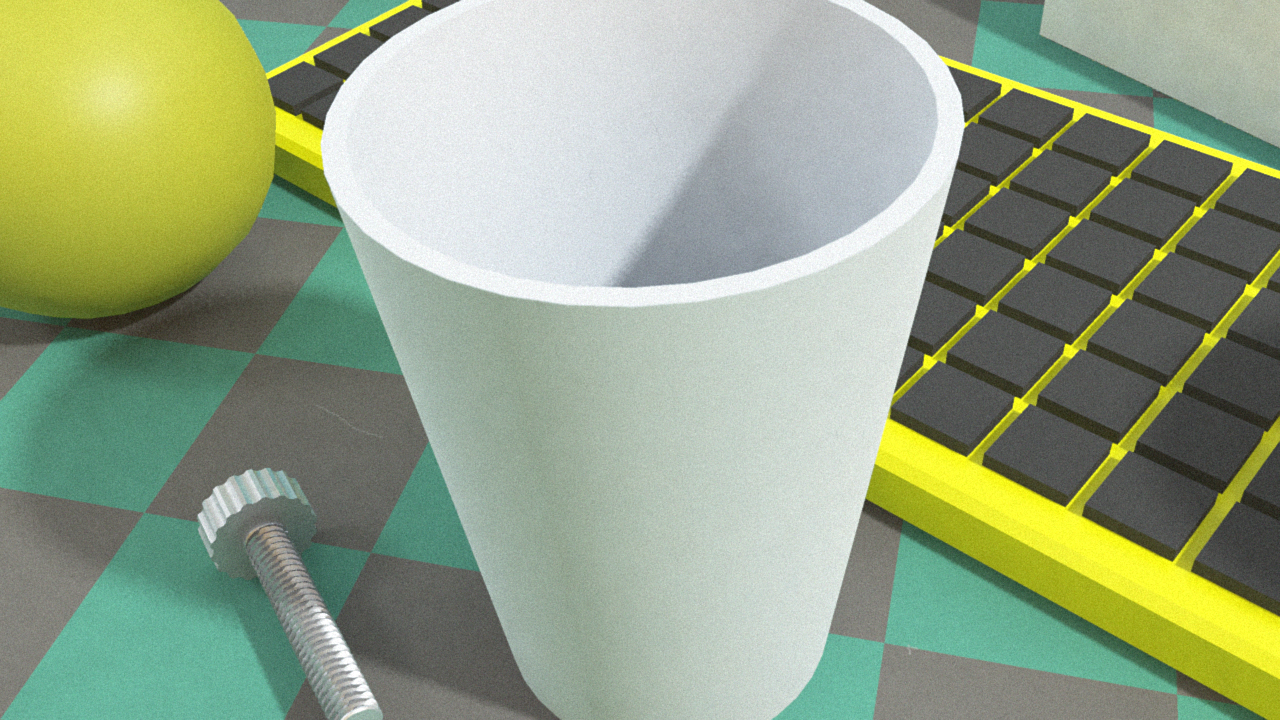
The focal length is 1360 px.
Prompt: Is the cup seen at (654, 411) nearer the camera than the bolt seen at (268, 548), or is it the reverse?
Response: Pretty sure it's the cup.

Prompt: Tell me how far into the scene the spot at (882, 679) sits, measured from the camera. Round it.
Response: Close to 9 inches.

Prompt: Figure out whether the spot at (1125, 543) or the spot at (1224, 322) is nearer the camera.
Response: The spot at (1125, 543), I think.

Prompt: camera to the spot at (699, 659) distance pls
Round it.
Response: Estimated at 8 inches.

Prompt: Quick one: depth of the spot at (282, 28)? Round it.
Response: It's roughly 16 inches from the lens.

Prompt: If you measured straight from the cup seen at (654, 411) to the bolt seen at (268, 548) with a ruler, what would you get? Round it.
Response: About 4 inches, straight-line.

